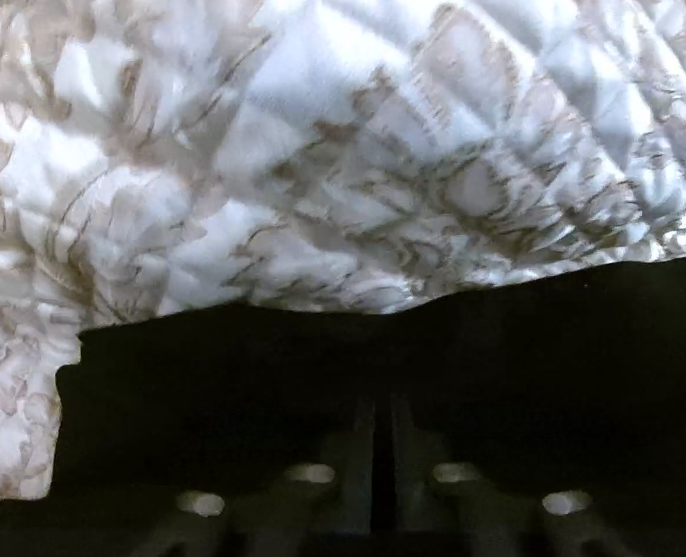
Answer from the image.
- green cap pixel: Not in this picture.
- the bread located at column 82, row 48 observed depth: No bread in view.
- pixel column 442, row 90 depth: 10.7 cm.
